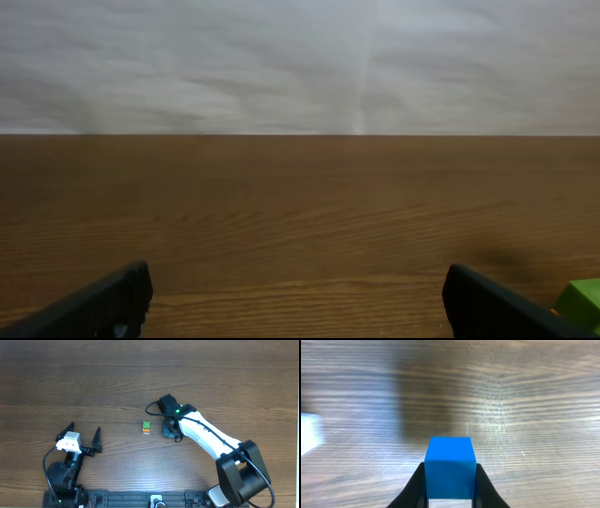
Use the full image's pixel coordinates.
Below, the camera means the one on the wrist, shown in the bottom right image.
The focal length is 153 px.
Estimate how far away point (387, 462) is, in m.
0.136
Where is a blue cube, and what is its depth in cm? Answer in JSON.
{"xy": [450, 465], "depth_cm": 7.6}
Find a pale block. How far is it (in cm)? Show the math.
Location: (310, 433)
Opposite edges: (312, 448), (313, 414)
Apparent size = sqrt((313 - 312)^2 + (448 - 414)^2) = 34 px
Real size: about 2.7 cm
Depth = focal length * real size / apparent size = 153 * 2.7 / 34 = 12.2 cm
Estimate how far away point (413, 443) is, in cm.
13.0
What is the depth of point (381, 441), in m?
0.127
